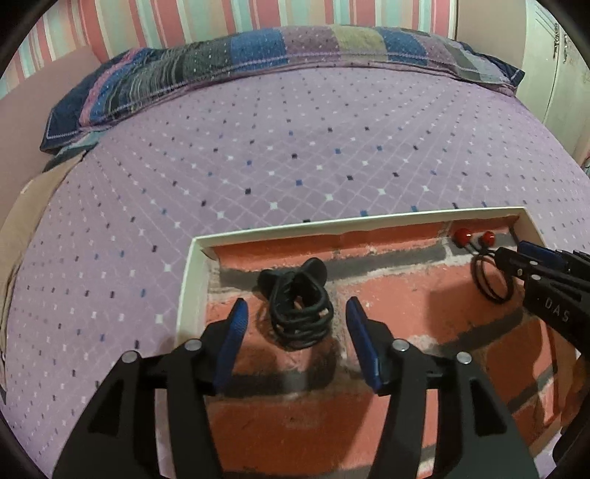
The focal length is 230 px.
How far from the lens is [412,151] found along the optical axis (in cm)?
24.7

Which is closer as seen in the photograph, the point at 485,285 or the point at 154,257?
the point at 485,285

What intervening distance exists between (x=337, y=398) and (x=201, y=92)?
2.327ft

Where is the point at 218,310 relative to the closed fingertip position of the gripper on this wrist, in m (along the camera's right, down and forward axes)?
(-0.058, 0.017, 0.029)

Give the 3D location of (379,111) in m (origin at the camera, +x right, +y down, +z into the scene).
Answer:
(0.142, -0.219, 0.318)

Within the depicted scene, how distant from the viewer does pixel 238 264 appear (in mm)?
177

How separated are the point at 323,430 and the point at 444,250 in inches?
6.74

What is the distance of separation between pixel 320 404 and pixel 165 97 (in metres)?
0.810

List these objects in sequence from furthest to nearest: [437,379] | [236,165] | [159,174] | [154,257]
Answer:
1. [159,174]
2. [236,165]
3. [154,257]
4. [437,379]

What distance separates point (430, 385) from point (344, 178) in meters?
0.203

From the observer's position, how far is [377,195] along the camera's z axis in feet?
0.683

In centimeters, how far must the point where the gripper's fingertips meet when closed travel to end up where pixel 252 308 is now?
4.4

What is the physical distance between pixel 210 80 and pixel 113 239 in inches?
22.28

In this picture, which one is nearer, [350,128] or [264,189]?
[264,189]

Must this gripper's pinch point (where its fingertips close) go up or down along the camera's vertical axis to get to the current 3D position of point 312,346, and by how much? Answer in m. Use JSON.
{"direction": "down", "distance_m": 0.035}

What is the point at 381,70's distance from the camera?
50.4 cm

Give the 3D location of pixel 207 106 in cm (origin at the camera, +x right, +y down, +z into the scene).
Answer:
(-19.9, -30.5, 41.8)

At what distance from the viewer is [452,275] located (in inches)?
6.12

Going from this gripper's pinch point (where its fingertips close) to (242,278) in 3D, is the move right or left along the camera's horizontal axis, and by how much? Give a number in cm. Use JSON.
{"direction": "left", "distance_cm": 4.1}

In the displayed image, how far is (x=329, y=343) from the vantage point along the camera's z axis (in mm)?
140

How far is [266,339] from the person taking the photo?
14.5 cm

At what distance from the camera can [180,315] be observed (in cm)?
12.5

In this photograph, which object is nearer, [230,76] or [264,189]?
[264,189]

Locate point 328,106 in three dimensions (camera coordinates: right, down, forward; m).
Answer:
(0.056, -0.231, 0.337)

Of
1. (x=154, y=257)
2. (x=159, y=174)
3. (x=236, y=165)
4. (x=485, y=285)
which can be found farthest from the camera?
(x=159, y=174)

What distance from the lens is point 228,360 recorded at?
79 millimetres

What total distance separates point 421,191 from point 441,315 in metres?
0.129
